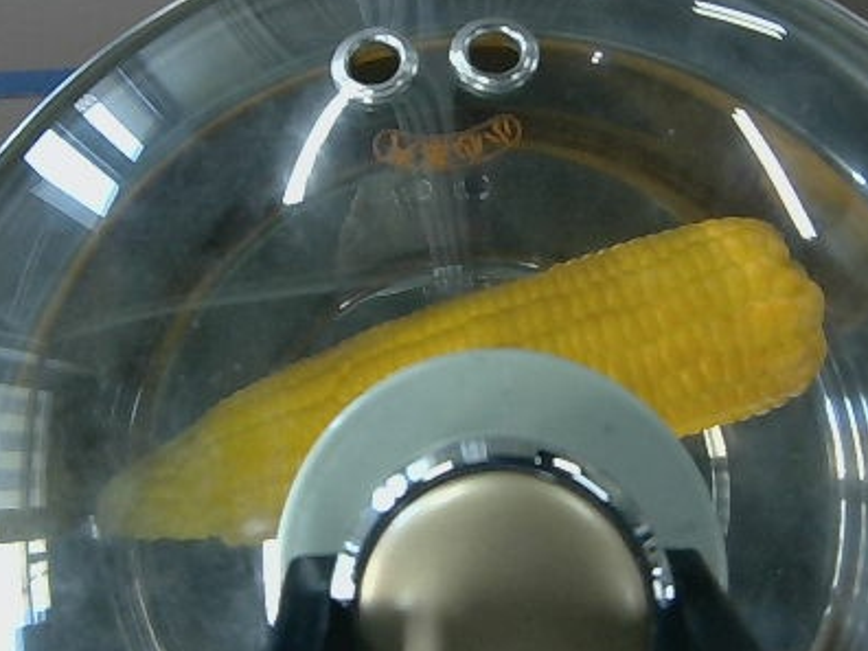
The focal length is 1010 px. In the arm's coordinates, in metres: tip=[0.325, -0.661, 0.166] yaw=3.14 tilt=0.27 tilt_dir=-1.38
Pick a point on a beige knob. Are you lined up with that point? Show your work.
Beige knob: pixel (498, 595)
Going straight down, the gripper lands at: (494, 608)
Offset right in the image ≈ 0.000 m
Offset up in the image ≈ 0.007 m
Image right, in the arm's axes = (cos(yaw), sin(yaw)) = (cos(3.14), sin(3.14)) = (-1.000, 0.002)
Image up, in the arm's axes = (-sin(yaw), cos(yaw)) = (-0.002, -1.000)
Move = offset right × image right + offset up × image up = 0.000 × (-1.000, 0.002) + 0.007 × (-0.002, -1.000) = (0.000, -0.007) m
Goal = tip + move = (0.325, -0.661) + (0.000, -0.007) = (0.325, -0.668) m
Distance to move = √(0.000² + (-0.007)²) = 0.007 m
Lined up (within 0.02 m)? 0.007 < 0.02, so yes
